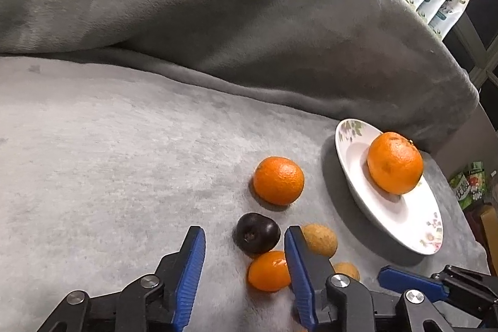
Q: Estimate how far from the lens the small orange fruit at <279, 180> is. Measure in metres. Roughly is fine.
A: 0.17 m.
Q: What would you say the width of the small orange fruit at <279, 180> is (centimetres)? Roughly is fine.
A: 4 cm.
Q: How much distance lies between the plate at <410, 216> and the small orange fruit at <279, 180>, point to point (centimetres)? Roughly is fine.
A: 20 cm.
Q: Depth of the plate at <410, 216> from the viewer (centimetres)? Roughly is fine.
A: 26 cm.
